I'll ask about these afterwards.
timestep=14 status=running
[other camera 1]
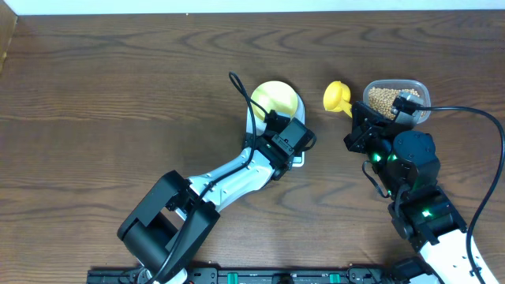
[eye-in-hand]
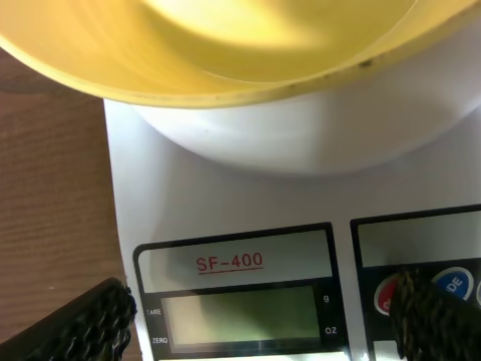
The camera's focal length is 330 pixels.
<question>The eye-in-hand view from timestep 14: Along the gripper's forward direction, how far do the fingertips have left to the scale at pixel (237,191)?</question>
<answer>0.9 inches</answer>
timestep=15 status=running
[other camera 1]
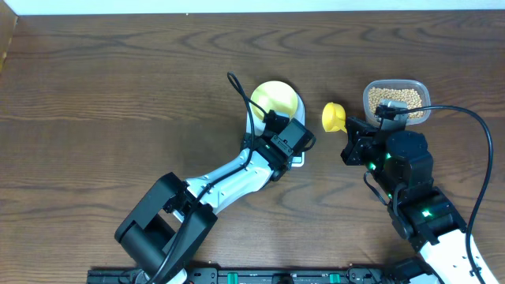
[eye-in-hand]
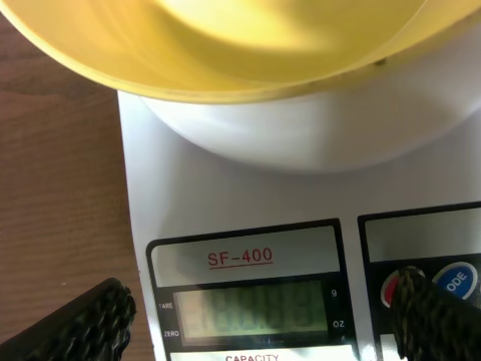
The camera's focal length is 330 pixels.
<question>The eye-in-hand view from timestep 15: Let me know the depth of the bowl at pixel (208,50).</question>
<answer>3.7 inches</answer>
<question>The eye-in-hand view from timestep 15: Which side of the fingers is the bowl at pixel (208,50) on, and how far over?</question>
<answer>0.6 inches to the left</answer>
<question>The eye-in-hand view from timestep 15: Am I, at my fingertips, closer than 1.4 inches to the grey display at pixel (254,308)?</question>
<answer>Yes</answer>
